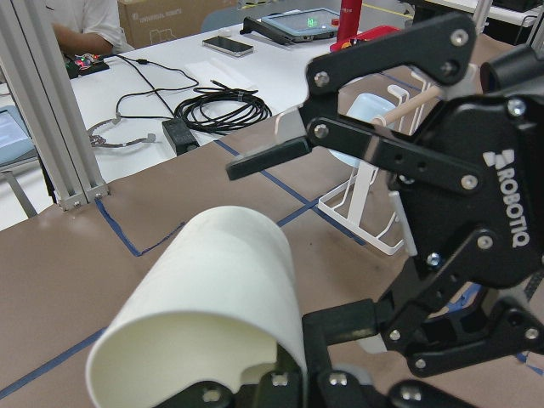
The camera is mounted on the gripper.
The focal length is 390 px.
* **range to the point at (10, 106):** 0.884m
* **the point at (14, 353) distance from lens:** 0.409m
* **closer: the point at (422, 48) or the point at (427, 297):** The point at (422, 48)
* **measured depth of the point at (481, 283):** 0.159m
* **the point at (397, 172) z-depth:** 0.145m
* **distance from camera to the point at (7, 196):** 0.703m
